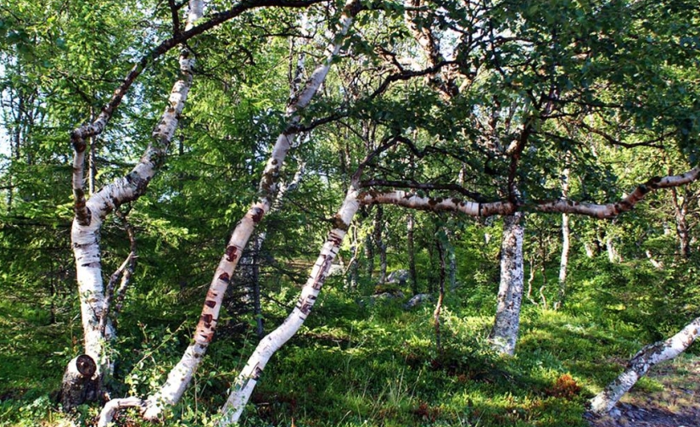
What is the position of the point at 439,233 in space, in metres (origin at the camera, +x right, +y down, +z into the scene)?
(1.00, 0.22, 5.70)

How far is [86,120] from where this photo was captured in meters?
6.89

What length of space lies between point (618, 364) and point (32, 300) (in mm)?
12516

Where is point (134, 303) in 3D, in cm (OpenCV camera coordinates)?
(-375, 155, 800)

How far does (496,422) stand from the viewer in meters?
8.03

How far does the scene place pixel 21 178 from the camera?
23.5ft

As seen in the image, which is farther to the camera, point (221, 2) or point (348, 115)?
point (221, 2)

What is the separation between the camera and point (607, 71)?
4.66m

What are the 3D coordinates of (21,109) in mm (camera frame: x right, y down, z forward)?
(-14442, -4534, 19189)

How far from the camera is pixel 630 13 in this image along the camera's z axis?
16.7 ft

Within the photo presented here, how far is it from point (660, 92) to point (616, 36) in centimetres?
164

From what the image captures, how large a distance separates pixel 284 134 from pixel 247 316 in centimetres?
346

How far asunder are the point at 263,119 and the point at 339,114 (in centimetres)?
111

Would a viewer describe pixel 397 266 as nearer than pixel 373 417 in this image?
No

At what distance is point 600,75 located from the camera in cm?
484

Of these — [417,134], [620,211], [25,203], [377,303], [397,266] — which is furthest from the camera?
[397,266]

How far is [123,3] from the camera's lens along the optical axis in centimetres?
1005

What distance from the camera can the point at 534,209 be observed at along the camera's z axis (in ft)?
18.1

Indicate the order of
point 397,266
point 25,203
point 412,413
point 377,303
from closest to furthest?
point 25,203 < point 412,413 < point 377,303 < point 397,266

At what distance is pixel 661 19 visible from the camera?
20.0 feet

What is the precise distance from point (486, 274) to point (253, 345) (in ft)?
45.3

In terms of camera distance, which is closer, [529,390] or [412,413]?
[412,413]

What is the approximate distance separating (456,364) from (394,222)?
961cm
